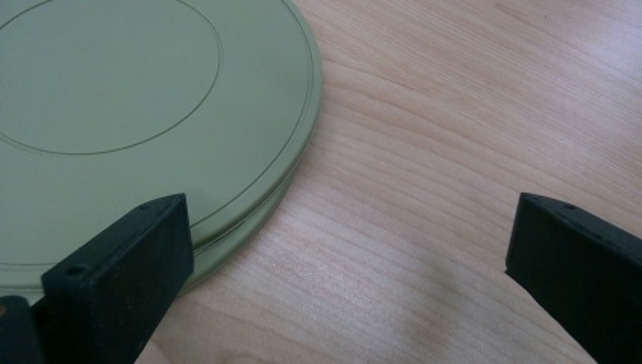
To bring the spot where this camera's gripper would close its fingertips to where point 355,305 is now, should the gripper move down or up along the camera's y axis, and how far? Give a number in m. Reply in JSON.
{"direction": "down", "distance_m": 0.034}

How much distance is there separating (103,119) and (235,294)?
0.222 feet

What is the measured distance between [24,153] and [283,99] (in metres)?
0.076

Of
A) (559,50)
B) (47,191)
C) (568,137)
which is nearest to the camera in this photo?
(47,191)

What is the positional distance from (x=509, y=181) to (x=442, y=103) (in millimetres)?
44

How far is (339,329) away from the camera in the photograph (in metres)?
0.104

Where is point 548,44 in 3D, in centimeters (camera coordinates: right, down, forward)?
(12.5, -7.5, 17.9)

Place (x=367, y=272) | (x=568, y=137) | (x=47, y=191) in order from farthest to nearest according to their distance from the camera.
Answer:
1. (x=568, y=137)
2. (x=367, y=272)
3. (x=47, y=191)

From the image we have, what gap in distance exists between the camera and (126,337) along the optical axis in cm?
6.0

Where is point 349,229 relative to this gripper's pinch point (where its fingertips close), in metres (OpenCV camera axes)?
(0.001, 0.011, 0.007)

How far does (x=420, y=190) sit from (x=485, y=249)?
0.104 ft

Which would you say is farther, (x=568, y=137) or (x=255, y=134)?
(x=568, y=137)

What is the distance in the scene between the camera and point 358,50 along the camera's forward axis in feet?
0.525

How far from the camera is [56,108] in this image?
0.100 m

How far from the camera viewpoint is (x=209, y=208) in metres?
0.091

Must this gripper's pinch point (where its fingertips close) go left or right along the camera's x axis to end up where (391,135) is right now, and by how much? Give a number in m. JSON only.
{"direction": "right", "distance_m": 0.021}

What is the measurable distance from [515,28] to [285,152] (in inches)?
6.45

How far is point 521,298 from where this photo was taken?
0.115 metres

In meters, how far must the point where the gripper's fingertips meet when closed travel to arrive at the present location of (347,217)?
0.011

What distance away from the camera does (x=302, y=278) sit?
0.110m

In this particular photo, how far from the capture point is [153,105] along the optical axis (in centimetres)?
10.3

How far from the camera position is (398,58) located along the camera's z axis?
16.1cm

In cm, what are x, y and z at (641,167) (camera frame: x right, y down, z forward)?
(14.4, -0.6, 14.7)

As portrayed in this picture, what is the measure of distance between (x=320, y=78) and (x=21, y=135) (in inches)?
3.69

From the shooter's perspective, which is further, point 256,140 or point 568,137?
point 568,137

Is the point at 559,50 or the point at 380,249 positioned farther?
the point at 559,50

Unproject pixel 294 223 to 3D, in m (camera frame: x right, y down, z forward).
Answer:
(-0.009, 0.015, 0.118)
